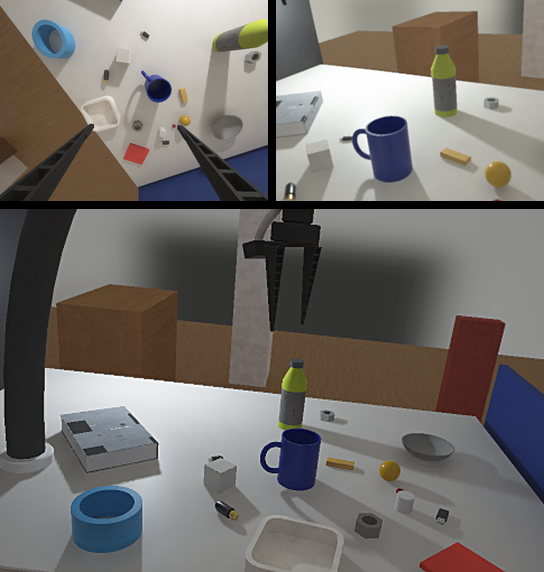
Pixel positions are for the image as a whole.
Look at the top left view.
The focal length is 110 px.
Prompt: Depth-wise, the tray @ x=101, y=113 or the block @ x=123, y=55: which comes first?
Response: Checking the tray @ x=101, y=113 against the block @ x=123, y=55, the one with less depth is the block.

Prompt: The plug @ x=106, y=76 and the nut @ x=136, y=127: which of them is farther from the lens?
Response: Between the plug @ x=106, y=76 and the nut @ x=136, y=127, the more distant from the lens is the nut.

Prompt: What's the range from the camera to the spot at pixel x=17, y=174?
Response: The depth of the spot at pixel x=17, y=174 is 1525 millimetres.

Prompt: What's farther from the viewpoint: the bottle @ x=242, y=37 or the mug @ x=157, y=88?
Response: From the camera's viewpoint, the farther of the bottle @ x=242, y=37 and the mug @ x=157, y=88 is the mug.

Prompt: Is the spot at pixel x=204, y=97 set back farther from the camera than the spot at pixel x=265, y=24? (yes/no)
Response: Yes.

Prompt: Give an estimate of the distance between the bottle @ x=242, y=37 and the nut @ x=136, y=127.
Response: The actual distance between the bottle @ x=242, y=37 and the nut @ x=136, y=127 is close to 403 millimetres.

